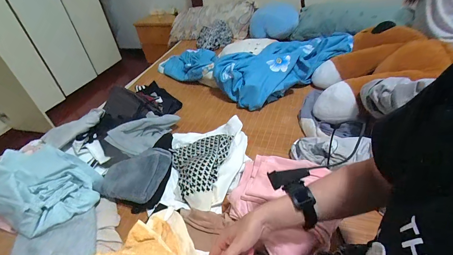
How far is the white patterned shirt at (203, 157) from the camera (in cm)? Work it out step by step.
Opposite edges: (218, 126), (218, 211)
True span ≈ 27.3 cm
Span in the image = 211 − 126 = 85 px
Focal length ≈ 230 px
Depth = focal length × true span ÷ span in the image = 230 × 27.3 ÷ 85 = 73.9 cm
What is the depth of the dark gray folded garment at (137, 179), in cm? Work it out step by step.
Opposite edges: (94, 187), (171, 155)
True span ≈ 25.7 cm
Span in the image = √((171 − 94)² + (187 − 155)²) = 83 px
Depth = focal length × true span ÷ span in the image = 230 × 25.7 ÷ 83 = 71.2 cm
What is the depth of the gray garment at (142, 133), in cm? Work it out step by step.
Opposite edges: (115, 147), (178, 115)
True span ≈ 26.1 cm
Span in the image = √((178 − 115)² + (147 − 115)²) = 71 px
Depth = focal length × true span ÷ span in the image = 230 × 26.1 ÷ 71 = 84.5 cm
